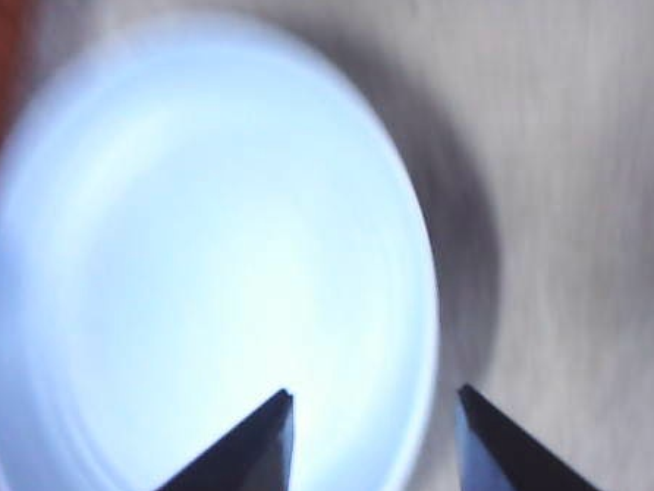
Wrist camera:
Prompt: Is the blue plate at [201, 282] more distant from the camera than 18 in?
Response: No

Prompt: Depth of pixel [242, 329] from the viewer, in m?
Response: About 0.240 m

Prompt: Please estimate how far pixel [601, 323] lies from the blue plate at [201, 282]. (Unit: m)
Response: About 0.143 m

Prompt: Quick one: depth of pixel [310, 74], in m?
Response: About 0.208 m

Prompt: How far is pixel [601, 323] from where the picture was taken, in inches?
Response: About 7.0 in

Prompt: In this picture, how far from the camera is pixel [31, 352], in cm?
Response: About 27.8 cm

